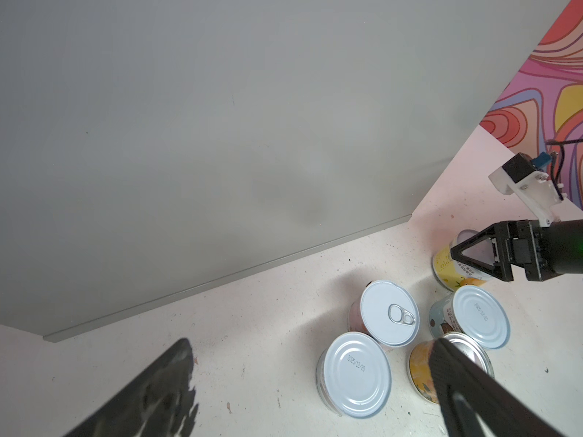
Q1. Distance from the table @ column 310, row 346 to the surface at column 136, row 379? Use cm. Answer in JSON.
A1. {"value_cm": 28.2}

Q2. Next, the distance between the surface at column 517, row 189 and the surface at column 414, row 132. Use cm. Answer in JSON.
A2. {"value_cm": 17.5}

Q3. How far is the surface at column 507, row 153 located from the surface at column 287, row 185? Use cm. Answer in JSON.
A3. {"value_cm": 66.2}

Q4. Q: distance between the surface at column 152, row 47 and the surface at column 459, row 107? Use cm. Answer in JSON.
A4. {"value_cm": 27.1}

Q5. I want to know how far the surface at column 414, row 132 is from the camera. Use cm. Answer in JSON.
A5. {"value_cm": 24.7}

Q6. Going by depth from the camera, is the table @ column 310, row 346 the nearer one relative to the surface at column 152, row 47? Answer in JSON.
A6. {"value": false}

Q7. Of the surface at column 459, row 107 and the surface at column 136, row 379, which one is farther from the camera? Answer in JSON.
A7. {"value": "surface at column 459, row 107"}

